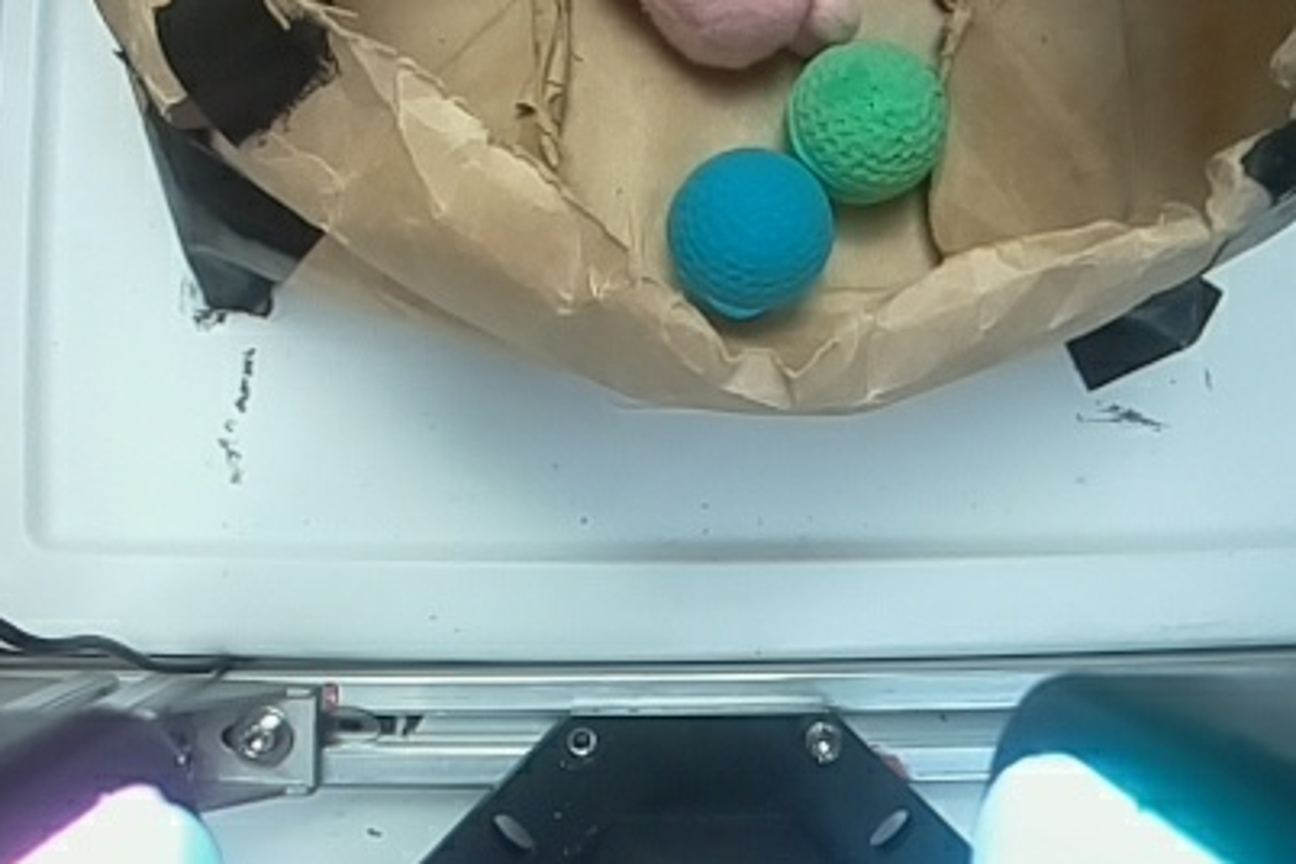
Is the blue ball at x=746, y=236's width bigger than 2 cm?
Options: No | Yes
Yes
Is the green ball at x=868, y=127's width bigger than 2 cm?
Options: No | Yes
Yes
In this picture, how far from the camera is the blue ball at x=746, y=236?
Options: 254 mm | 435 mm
254 mm
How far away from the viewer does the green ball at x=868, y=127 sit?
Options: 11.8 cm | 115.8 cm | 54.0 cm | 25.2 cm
25.2 cm
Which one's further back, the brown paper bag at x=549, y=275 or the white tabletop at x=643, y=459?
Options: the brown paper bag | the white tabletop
the white tabletop
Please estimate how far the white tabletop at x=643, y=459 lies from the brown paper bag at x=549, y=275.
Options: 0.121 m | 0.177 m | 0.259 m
0.121 m
